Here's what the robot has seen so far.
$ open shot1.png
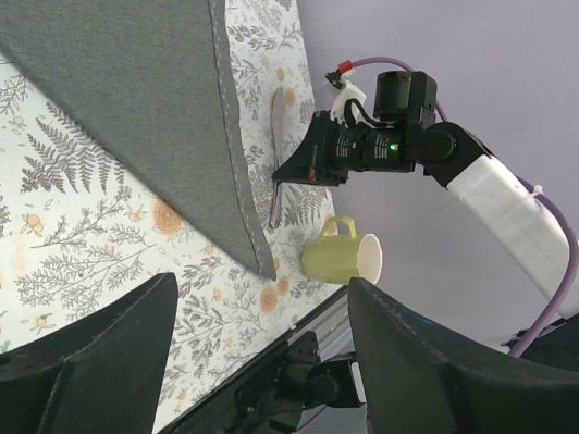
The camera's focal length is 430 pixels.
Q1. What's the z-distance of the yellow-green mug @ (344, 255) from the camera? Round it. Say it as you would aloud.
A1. Sixty-five centimetres.

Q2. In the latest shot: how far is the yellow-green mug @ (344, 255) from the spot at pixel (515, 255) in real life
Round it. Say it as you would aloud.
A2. Twenty-five centimetres.

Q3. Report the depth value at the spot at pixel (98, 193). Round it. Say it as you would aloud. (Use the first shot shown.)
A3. Forty-three centimetres.

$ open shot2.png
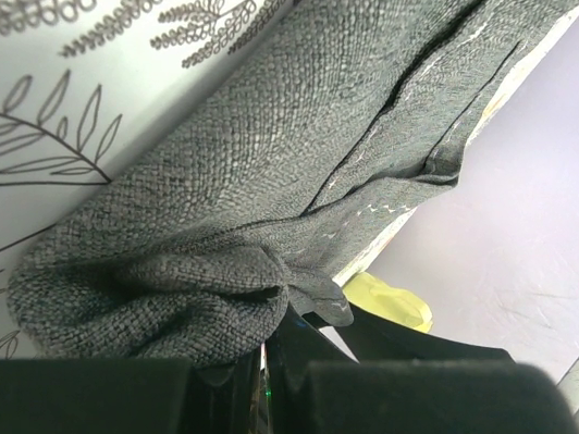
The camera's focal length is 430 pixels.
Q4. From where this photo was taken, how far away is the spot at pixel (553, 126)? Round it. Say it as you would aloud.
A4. Fifty centimetres.

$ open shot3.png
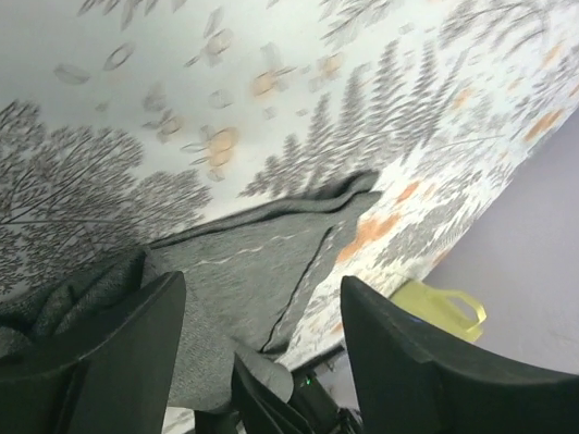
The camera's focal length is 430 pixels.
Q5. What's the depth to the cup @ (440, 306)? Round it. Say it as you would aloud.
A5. Fifty-six centimetres.

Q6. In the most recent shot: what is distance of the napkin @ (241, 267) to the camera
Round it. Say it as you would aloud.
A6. Twenty-two centimetres.

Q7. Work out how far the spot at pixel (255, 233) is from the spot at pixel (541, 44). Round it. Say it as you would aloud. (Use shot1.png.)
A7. Forty-eight centimetres.

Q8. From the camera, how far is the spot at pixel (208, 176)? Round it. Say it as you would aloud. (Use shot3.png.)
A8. Sixteen centimetres.

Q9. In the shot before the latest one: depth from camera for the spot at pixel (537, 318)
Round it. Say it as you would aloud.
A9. Fifty-nine centimetres.

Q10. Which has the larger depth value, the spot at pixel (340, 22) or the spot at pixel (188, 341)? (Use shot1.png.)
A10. The spot at pixel (340, 22).

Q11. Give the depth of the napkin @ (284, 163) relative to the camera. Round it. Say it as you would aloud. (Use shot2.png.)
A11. Ten centimetres.

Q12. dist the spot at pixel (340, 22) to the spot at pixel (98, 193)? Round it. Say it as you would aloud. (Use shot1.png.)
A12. Fifty-three centimetres.

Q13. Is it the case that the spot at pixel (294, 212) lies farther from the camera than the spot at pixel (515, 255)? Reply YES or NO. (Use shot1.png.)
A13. YES.

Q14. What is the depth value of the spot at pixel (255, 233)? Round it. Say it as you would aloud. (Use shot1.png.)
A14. Sixty-one centimetres.

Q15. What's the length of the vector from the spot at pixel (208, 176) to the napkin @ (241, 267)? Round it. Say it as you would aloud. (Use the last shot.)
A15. Seven centimetres.

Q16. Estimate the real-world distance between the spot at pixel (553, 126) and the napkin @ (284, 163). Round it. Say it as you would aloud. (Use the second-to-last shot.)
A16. Fifty-one centimetres.

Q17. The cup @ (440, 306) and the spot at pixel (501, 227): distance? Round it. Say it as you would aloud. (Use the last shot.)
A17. Eighteen centimetres.

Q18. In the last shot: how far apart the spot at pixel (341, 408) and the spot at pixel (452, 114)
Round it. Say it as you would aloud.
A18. Forty-one centimetres.

